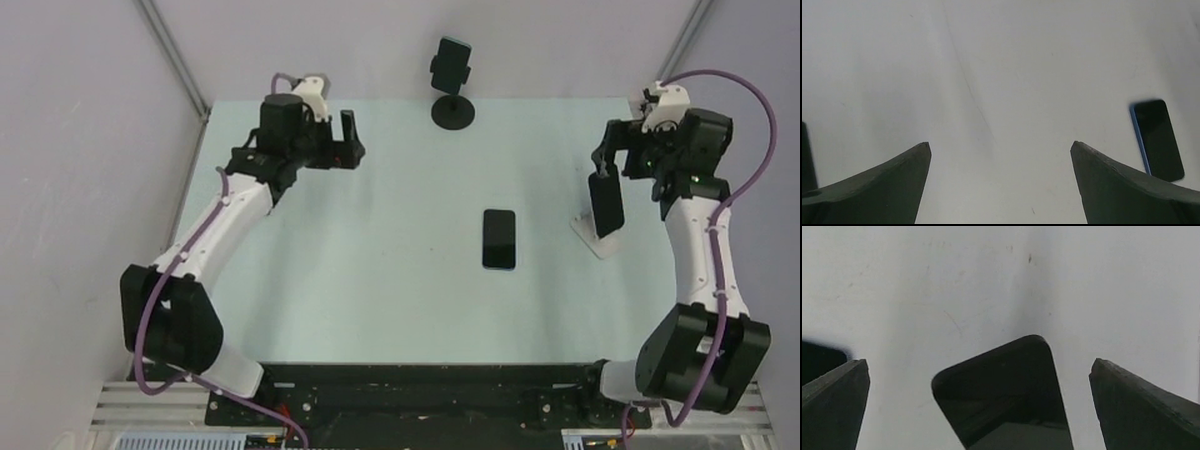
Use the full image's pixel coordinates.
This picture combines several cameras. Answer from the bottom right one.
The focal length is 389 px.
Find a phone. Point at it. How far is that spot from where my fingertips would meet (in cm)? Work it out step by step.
Where the fingertips would meet: at (978, 367), depth ≈ 14.9 cm
Phone: at (1004, 409), depth ≈ 24.1 cm
Forward = object depth - fingertip depth = 24.1 - 14.9 = 9.2 cm
Right of the fingertips ≈ 1.5 cm
Down from the fingertips ≈ 3.7 cm
Total distance = √(forward² + right² + down²) = √(9.2² + 1.5² + 3.7²) = 10.0 cm
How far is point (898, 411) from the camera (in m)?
0.372
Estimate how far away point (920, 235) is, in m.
0.412
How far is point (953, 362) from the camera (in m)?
0.379
